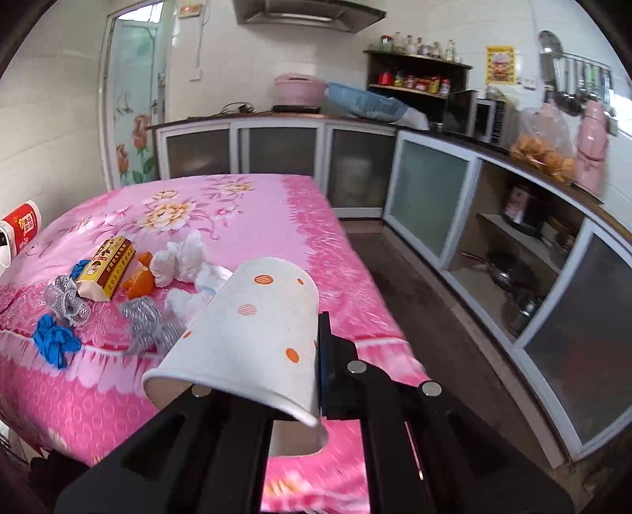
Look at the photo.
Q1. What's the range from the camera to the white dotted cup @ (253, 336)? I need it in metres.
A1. Estimated at 0.081 metres.

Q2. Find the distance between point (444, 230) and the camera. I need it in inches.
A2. The depth is 40.3 inches.

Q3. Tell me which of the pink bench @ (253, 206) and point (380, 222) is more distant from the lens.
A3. Point (380, 222) is further away.

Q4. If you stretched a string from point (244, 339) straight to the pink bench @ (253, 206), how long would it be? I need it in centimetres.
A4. Around 46.8 centimetres, point to point.

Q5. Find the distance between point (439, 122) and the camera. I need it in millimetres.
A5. Looks like 1370 millimetres.

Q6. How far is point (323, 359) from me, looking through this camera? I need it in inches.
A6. It's about 3.4 inches away.

